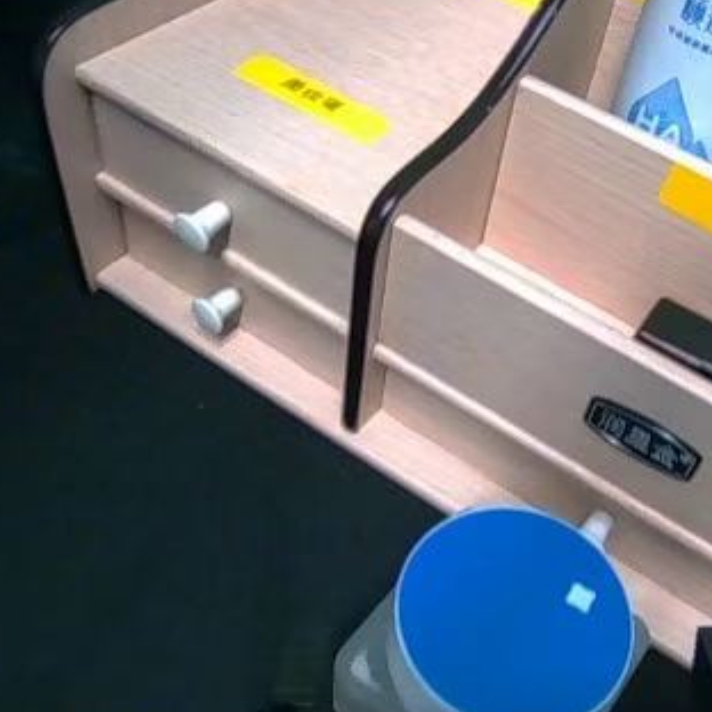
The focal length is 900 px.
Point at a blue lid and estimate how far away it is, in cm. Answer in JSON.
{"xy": [514, 628], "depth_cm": 19.5}
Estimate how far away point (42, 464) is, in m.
0.262
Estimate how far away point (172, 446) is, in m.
0.272
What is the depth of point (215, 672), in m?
0.233
